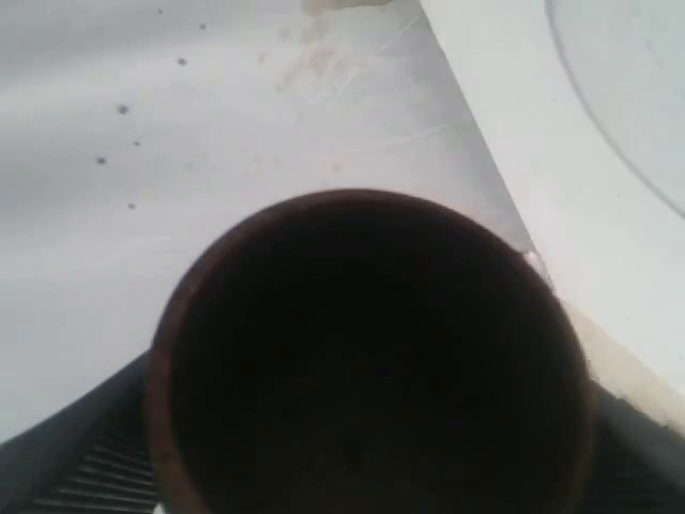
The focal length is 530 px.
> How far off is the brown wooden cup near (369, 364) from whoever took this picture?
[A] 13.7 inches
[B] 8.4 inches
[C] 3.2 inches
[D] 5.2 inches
D
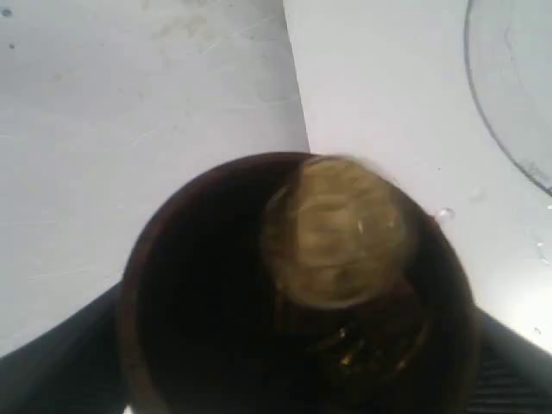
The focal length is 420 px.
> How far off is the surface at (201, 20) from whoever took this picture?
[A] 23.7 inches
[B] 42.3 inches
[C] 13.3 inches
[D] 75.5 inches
A
